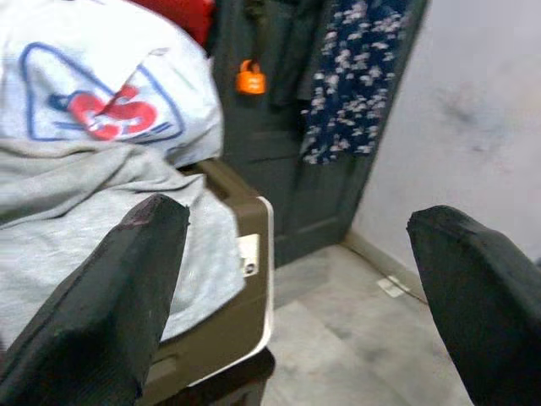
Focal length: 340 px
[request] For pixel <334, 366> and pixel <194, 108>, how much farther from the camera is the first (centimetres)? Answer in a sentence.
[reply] Pixel <334, 366> is farther by 62.1 cm.
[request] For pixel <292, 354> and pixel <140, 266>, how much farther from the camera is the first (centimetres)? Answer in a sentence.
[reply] Pixel <292, 354> is farther by 100.7 cm.
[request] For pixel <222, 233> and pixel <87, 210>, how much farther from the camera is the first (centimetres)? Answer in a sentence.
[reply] Pixel <222, 233> is farther by 7.1 cm.
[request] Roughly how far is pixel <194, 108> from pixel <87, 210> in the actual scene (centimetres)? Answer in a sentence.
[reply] It comes to 20.9 cm.
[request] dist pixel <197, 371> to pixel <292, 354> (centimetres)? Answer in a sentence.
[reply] It comes to 73.0 cm.
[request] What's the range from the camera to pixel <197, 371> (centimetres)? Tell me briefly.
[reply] Maybe 42.0 cm.
